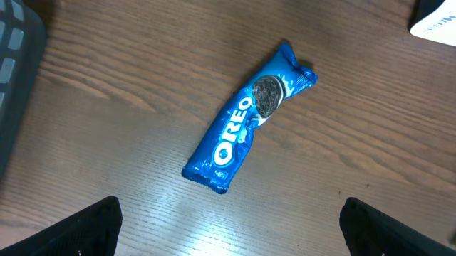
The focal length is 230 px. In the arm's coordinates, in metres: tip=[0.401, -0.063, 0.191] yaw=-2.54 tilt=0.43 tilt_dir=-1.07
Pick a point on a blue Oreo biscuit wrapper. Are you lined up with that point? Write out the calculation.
Blue Oreo biscuit wrapper: pixel (282, 78)
Spot straight below the gripper: (222, 152)
Offset right in the image ≈ 0.066 m
Offset up in the image ≈ 0.086 m
Image right, in the arm's axes = (cos(yaw), sin(yaw)) = (cos(-2.54), sin(-2.54)) = (-0.824, -0.566)
Image up, in the arm's axes = (-sin(yaw), cos(yaw)) = (0.566, -0.824)
Move = offset right × image right + offset up × image up = 0.066 × (-0.824, -0.566) + 0.086 × (0.566, -0.824) = (-0.006, -0.108) m
Target = tip + move = (0.401, -0.063) + (-0.006, -0.108) = (0.395, -0.171) m
Distance to move = √((-0.006)² + (-0.108)²) = 0.108 m
Lined up (within 0.02 m)? 0.108 ≥ 0.02, so no
